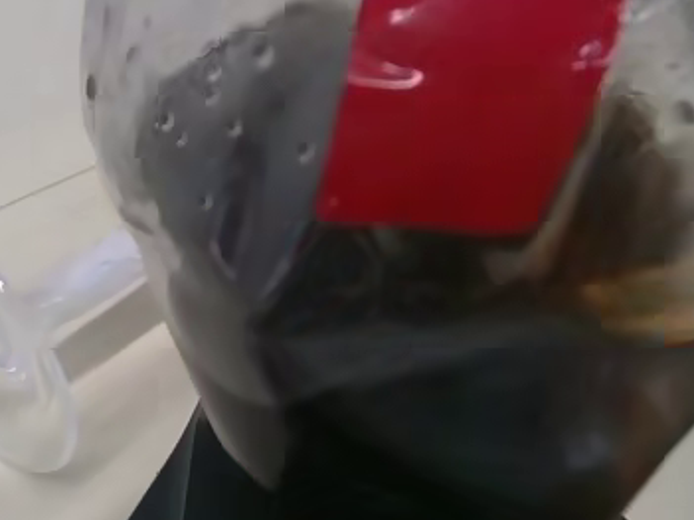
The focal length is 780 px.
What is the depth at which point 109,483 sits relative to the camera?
190mm

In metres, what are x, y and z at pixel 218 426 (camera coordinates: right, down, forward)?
(-0.011, 0.015, 0.068)

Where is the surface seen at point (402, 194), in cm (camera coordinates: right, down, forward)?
(0.4, -0.5, 5.9)

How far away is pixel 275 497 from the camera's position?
64 millimetres

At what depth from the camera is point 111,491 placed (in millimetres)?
188

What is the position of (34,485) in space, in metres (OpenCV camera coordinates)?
(-0.078, 0.057, 0.186)

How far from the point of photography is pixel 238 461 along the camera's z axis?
6.8 cm

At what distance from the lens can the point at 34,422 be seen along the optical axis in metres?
0.189

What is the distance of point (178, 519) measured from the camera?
0.064m

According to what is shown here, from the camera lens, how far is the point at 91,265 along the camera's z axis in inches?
7.93

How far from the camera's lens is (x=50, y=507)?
18.2 centimetres

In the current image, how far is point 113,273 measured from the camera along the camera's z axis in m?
0.205
